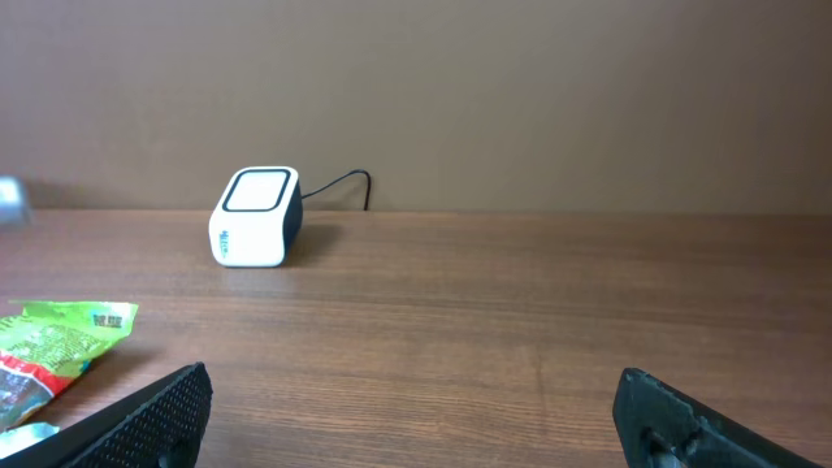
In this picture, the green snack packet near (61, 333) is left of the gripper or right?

Left

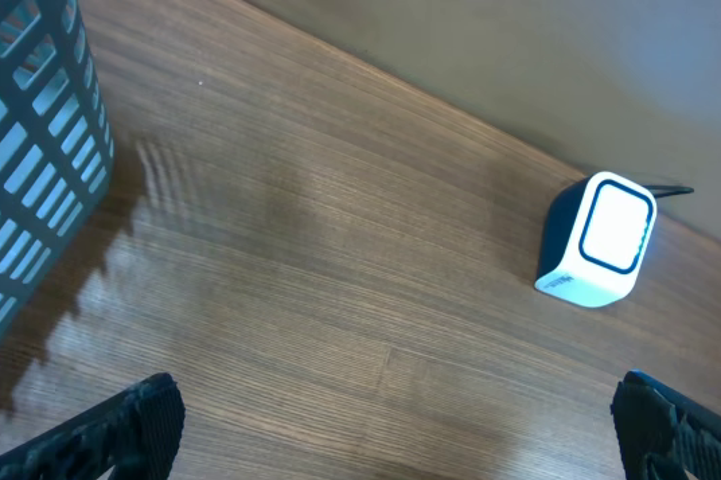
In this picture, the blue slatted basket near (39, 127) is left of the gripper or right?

Left

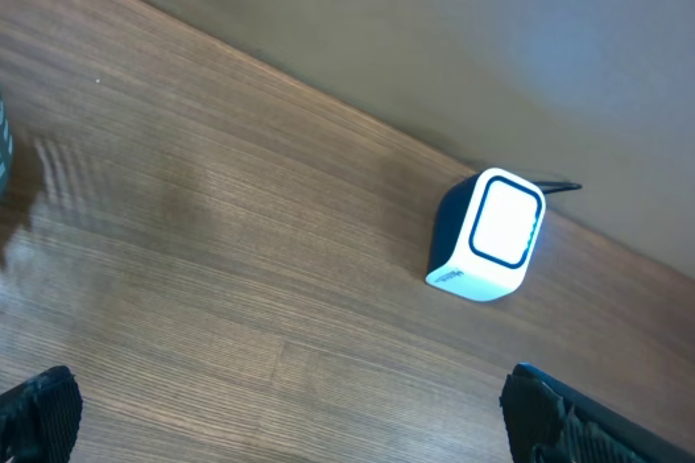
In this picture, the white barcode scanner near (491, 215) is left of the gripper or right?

Right

